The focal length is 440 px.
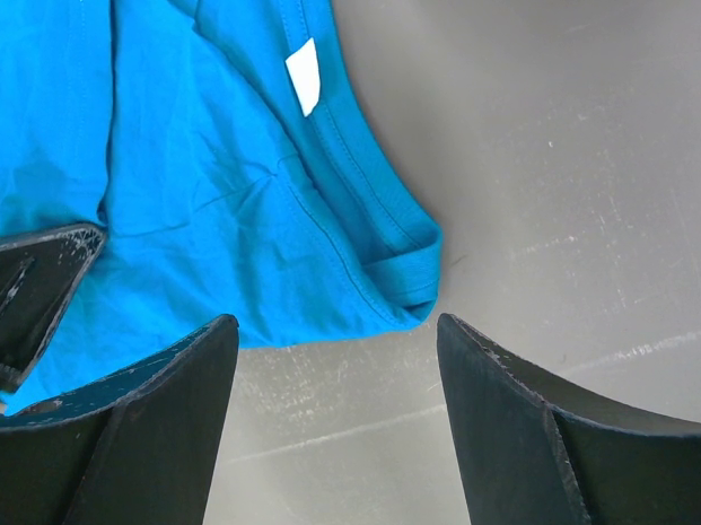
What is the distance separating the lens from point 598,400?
8.1cm

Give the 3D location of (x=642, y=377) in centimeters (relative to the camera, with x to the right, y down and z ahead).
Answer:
(12.8, 5.1, 19.3)

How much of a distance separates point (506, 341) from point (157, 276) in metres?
0.176

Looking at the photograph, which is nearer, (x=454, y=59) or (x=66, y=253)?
(x=454, y=59)

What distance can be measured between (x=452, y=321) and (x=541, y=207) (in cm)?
8.4

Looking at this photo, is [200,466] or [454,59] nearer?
[200,466]

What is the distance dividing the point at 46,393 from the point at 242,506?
13.9cm

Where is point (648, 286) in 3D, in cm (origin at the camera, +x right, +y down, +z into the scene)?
(12.5, 1.0, 18.4)

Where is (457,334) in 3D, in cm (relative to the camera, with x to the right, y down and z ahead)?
(3.0, 2.0, 12.4)

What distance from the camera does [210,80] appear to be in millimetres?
193

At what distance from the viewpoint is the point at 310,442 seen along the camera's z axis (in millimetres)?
246

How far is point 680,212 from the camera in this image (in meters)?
0.176

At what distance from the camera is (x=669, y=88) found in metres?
0.168

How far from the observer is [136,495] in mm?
74

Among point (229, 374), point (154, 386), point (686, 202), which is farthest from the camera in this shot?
point (686, 202)

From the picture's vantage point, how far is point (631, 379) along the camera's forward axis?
194 millimetres

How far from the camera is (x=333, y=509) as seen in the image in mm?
252

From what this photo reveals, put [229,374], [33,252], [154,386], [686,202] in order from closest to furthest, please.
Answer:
[154,386] → [229,374] → [686,202] → [33,252]

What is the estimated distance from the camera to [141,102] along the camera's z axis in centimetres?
21.5

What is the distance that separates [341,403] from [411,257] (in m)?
0.093

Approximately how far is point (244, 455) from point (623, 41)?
275mm

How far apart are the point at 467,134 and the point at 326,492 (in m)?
0.206

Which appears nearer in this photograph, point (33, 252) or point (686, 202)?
point (686, 202)
